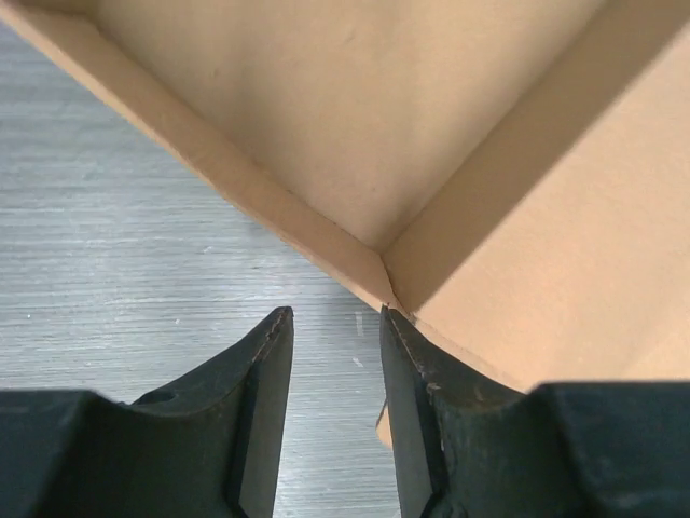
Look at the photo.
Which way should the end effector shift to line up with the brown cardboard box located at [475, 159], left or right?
right
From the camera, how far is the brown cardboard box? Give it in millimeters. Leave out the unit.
220
